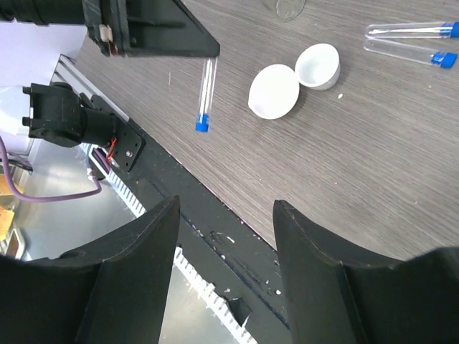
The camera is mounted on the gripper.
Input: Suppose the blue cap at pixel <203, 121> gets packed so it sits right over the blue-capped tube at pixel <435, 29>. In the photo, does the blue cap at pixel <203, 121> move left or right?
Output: right
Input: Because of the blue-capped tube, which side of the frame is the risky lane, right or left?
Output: right
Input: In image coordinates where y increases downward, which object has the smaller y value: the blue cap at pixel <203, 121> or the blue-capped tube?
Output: the blue-capped tube
